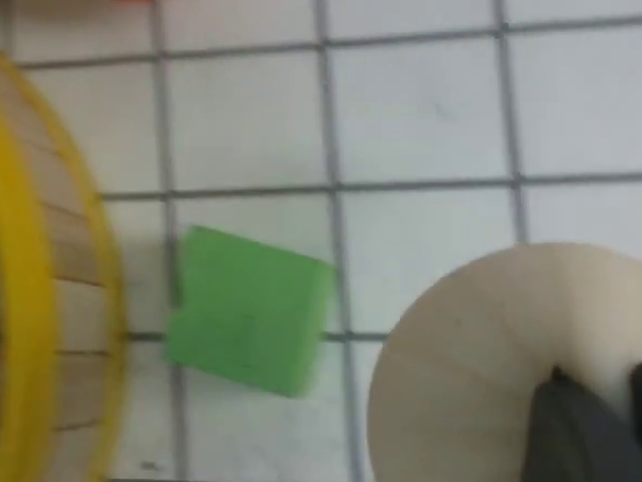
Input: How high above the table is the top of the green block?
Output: Its top is 0.034 m up.
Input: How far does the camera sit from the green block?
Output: About 0.242 m.
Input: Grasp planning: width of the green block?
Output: Looks like 0.036 m.
